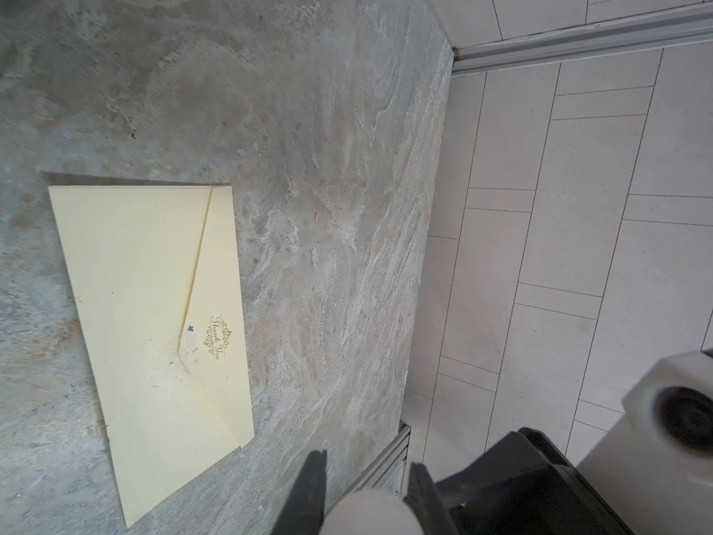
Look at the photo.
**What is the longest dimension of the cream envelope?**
21.8cm

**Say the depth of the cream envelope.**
20.3cm

